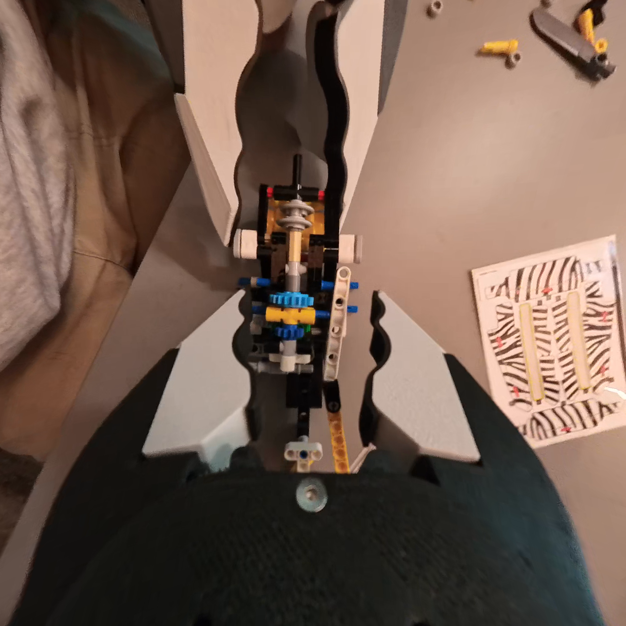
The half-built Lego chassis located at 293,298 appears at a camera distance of 12.6 cm.
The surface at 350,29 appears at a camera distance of 10.7 cm.
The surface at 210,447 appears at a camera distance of 6.3 cm.
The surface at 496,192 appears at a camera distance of 18.0 cm.
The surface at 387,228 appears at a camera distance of 18.0 cm.
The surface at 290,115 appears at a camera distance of 17.0 cm.
